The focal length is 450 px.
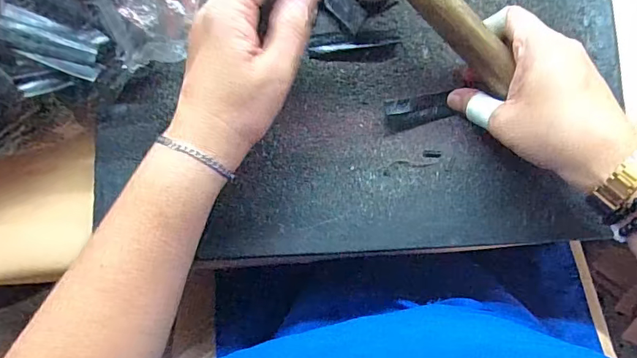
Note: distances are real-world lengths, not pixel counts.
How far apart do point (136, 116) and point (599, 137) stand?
1.069 ft

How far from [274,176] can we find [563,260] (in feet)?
1.10

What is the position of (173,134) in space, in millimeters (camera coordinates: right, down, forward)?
(-87, -26, 290)

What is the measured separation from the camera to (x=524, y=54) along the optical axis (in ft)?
0.91

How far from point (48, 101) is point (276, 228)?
7.22 inches

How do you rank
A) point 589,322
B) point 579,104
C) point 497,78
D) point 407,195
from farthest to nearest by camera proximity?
point 589,322
point 407,195
point 497,78
point 579,104

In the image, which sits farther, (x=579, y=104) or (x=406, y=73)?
(x=406, y=73)

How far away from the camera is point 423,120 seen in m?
0.34

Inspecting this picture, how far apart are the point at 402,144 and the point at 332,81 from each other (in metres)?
0.07

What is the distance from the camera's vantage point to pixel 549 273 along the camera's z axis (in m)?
0.45

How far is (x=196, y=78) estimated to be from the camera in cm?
28.0

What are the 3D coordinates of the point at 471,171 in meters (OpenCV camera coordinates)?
(0.116, -0.006, 0.331)

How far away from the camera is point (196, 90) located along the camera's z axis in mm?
280

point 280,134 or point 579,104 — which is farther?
point 280,134

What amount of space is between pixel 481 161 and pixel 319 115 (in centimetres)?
12.8

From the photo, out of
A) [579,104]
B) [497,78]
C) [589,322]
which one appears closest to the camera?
[579,104]

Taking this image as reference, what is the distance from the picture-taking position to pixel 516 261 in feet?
1.49

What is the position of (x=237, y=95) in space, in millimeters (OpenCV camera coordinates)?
(-46, -48, 273)

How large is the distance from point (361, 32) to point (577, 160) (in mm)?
188

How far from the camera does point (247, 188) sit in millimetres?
344

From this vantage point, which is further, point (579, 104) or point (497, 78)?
point (497, 78)

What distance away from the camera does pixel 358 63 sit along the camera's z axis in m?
0.36

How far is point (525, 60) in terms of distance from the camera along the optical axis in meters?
0.28
